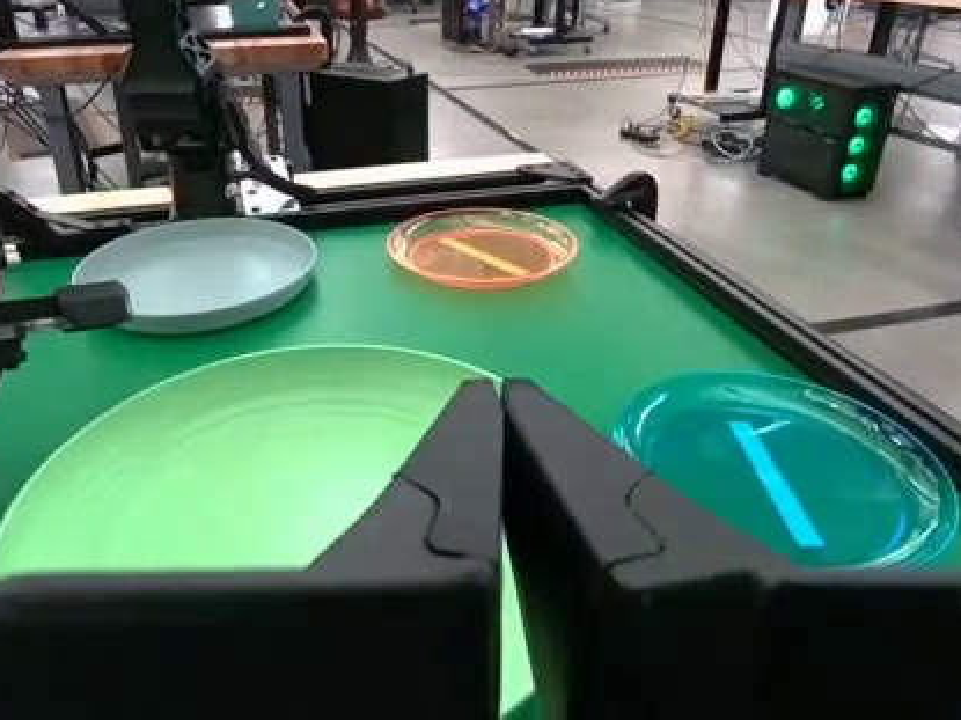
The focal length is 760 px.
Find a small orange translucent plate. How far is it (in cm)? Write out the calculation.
Pixel: (468, 246)
Endpoints: (387, 248), (577, 248)
Apparent size = 577 - 387 = 190 px
Actual size: about 16.4 cm
Depth = focal length * actual size / apparent size = 760 * 16.4 / 190 = 65.6 cm
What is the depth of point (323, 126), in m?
2.828
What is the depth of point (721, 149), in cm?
436.7
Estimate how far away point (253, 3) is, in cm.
201.3
